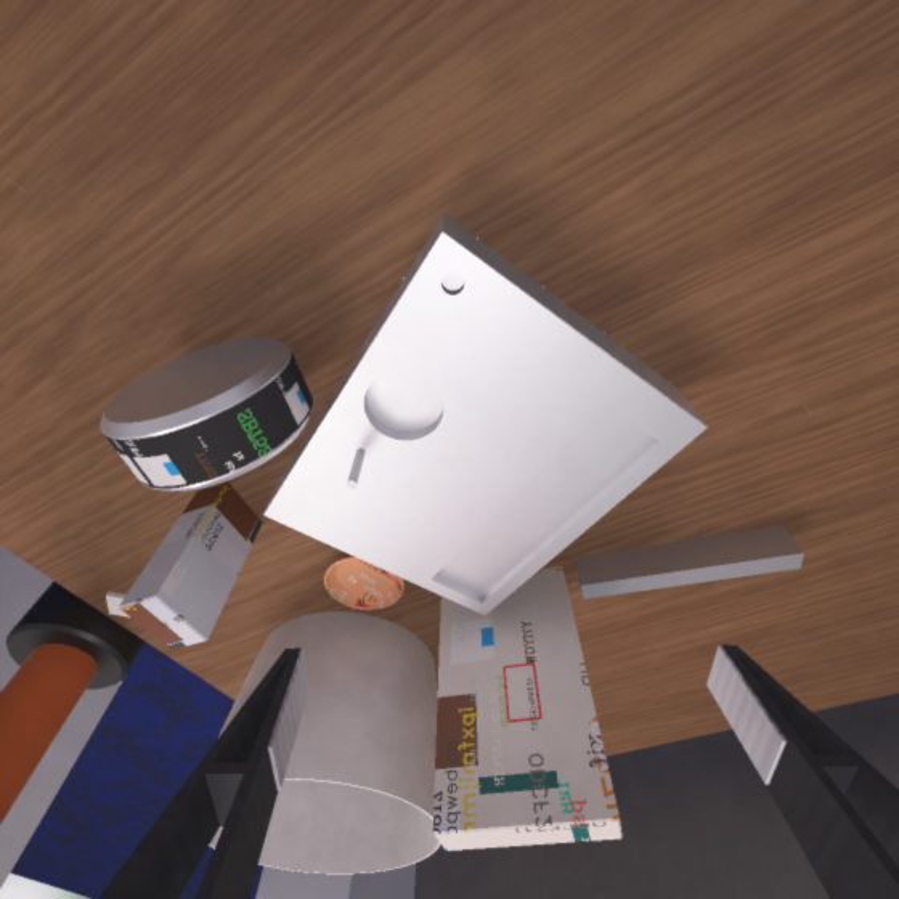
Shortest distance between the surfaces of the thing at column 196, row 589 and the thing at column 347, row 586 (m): 0.053
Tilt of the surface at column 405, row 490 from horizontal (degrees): 0
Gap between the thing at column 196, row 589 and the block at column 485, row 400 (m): 0.036
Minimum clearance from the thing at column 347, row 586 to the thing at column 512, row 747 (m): 0.027
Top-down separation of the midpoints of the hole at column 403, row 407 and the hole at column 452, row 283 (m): 0.062
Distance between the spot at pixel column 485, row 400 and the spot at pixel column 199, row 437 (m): 0.121
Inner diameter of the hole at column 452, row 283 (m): 0.010
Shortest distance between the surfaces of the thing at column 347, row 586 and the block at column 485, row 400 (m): 0.023
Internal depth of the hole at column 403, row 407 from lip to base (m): 0.009
